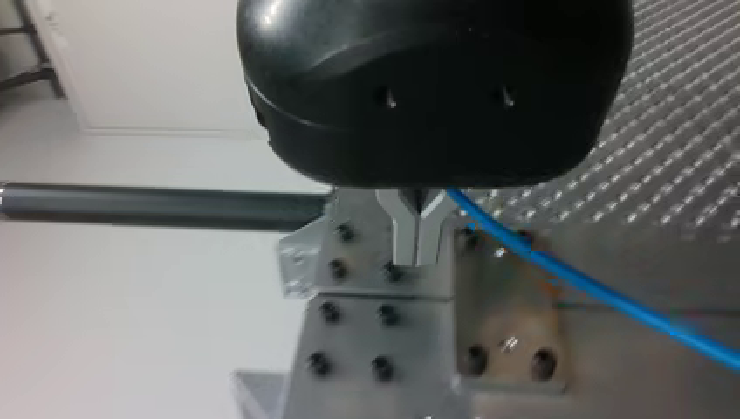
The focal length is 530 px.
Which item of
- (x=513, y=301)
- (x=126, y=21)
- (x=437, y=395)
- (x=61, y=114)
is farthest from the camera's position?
(x=61, y=114)

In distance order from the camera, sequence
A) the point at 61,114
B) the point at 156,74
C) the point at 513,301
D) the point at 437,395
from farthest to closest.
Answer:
1. the point at 61,114
2. the point at 156,74
3. the point at 513,301
4. the point at 437,395

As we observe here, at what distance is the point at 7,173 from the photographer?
1.524 meters

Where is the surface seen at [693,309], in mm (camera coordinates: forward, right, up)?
(268, 160, -42)

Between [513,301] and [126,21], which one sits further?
[126,21]

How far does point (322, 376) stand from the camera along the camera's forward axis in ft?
0.801

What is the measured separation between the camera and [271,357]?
103.7cm

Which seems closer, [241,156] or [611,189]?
[611,189]

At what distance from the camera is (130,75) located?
151.1cm

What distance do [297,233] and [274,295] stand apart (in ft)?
2.784

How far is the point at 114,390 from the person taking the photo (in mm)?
987

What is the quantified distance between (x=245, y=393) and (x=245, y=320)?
0.883 m

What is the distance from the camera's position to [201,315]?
3.673 ft

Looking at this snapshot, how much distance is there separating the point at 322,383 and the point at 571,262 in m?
0.152

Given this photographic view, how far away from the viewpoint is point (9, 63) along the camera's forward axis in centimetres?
174.5

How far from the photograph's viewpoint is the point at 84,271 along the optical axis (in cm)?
122.8

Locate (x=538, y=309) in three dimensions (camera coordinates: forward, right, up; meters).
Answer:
(0.265, 0.081, -0.042)

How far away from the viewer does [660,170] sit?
35.8 centimetres

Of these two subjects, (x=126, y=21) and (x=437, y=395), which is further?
(x=126, y=21)

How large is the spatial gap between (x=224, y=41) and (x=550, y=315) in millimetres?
1368

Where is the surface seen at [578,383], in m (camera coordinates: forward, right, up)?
(0.239, 0.091, -0.070)

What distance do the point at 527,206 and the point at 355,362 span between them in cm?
15.3

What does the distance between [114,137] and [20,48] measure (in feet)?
1.498
